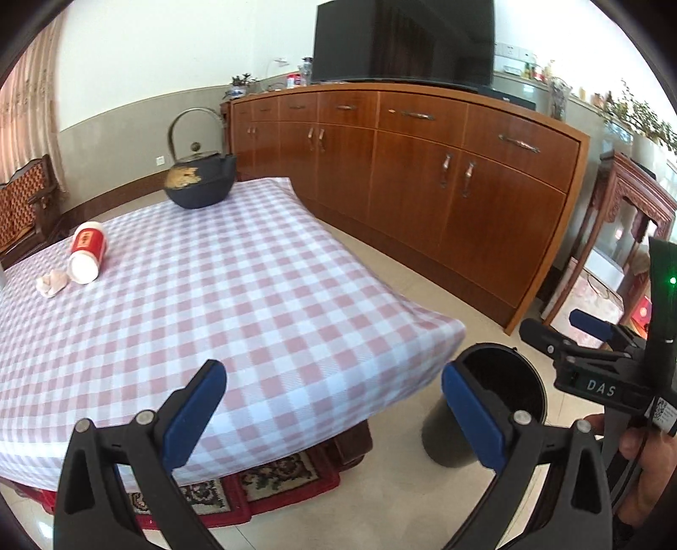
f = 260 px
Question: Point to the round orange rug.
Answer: I don't see the round orange rug anywhere in the frame.

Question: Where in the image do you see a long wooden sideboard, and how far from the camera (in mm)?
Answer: x=423, y=169, 835 mm

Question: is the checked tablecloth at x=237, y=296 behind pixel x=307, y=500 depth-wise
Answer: no

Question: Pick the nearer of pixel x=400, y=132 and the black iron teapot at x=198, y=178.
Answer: The black iron teapot at x=198, y=178 sits closer.

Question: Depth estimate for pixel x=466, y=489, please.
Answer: 410 mm, roughly.

